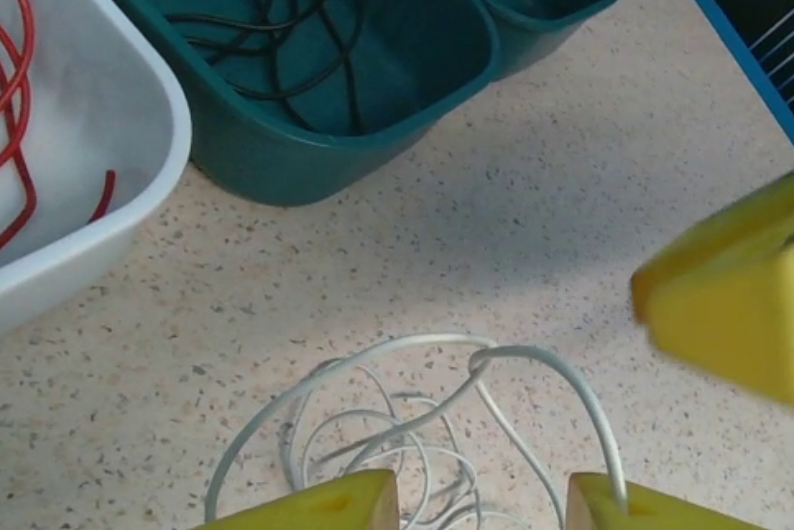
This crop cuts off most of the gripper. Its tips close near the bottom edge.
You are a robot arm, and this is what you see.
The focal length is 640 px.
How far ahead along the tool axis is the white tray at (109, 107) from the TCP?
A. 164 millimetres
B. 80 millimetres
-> A. 164 millimetres
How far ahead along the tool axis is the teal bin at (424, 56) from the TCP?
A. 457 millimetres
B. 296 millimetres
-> B. 296 millimetres
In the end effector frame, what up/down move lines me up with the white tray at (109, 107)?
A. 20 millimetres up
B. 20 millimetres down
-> A. 20 millimetres up
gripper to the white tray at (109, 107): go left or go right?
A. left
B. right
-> A. left
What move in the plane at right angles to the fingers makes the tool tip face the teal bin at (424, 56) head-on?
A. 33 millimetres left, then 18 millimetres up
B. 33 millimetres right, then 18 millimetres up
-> A. 33 millimetres left, then 18 millimetres up
